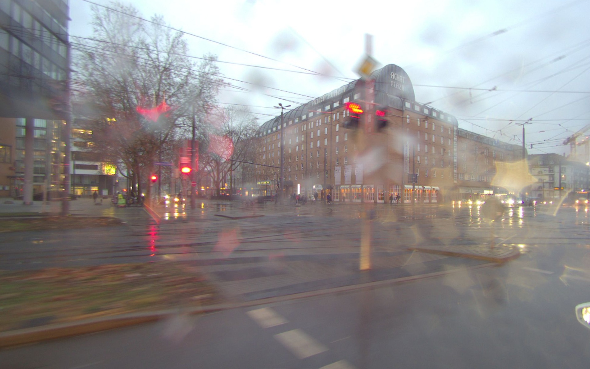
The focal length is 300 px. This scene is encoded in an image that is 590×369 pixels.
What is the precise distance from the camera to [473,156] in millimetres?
24625

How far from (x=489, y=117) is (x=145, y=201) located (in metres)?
34.0

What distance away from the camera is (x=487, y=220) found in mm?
8505

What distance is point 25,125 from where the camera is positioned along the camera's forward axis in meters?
35.0

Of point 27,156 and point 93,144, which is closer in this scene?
point 93,144

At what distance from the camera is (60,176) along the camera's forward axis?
1697 cm

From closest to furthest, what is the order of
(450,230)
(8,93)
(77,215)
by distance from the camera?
1. (450,230)
2. (77,215)
3. (8,93)

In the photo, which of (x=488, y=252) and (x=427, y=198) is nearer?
(x=488, y=252)

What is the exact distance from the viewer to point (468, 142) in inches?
976

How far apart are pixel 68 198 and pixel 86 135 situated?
17.5 metres

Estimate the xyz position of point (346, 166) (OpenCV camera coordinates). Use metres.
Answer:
(10.66, -4.13, 65.86)

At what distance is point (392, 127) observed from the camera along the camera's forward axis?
63.6 metres

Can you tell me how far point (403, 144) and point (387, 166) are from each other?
716cm

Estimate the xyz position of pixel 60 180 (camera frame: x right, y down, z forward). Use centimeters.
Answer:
(-1329, -37, 1701)

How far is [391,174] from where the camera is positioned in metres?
63.2

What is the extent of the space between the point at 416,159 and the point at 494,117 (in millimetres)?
48289

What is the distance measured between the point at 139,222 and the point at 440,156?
7653cm

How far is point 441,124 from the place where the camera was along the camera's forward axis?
77021 millimetres

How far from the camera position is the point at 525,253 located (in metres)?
7.67

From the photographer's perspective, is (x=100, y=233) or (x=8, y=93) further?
(x=8, y=93)

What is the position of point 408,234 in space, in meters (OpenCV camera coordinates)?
(4.36, 1.80, 11.86)

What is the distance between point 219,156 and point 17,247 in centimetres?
6756

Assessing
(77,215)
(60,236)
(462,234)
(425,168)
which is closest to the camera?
(60,236)
